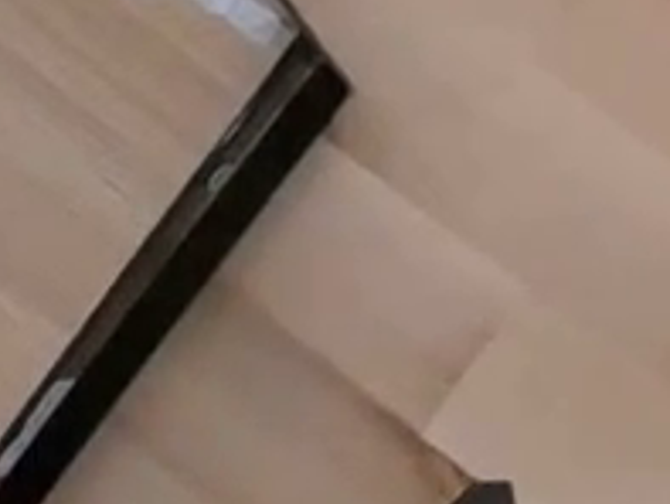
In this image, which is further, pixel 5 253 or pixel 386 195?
pixel 386 195

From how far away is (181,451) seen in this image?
0.951ft

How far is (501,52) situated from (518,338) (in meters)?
0.07

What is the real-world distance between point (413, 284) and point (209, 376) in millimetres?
57

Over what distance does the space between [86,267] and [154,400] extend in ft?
0.18

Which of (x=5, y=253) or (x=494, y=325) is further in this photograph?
(x=494, y=325)

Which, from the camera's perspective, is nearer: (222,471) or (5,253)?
(5,253)

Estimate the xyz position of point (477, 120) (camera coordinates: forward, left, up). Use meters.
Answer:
(0.283, -0.037, 0.033)

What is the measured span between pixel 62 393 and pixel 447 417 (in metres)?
0.09

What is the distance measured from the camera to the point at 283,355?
28.7 cm

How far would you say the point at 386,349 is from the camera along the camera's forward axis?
283mm

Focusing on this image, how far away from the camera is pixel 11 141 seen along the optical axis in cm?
25.5

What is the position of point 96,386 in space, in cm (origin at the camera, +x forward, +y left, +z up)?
(28.2, 5.7, -3.4)

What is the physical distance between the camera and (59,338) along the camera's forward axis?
0.25m

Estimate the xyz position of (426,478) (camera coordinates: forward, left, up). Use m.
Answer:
(0.279, -0.024, -0.058)

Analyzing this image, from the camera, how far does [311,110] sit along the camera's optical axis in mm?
274

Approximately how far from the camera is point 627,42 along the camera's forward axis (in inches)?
10.95

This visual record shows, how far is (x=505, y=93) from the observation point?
283mm

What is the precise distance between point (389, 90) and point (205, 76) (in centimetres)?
5.7

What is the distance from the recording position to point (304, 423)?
28.5 cm

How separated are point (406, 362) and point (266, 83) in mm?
80
